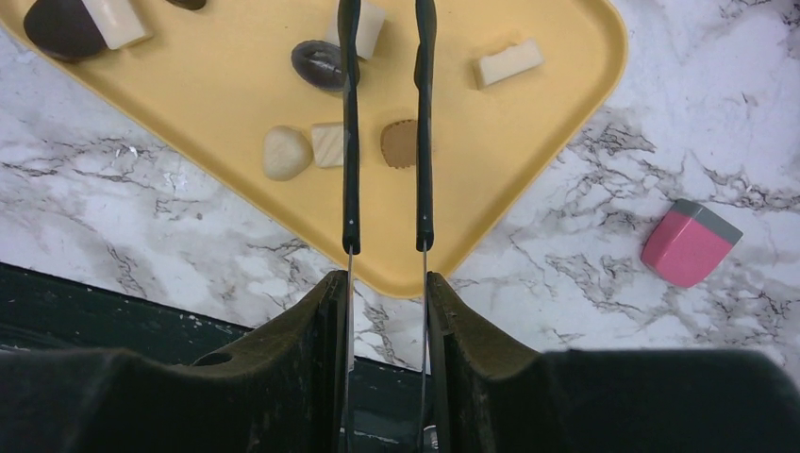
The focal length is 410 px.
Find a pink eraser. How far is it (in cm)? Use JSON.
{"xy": [689, 243], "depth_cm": 27.0}
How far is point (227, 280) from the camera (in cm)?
27.9
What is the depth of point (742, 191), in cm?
28.4
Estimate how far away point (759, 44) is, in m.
0.255
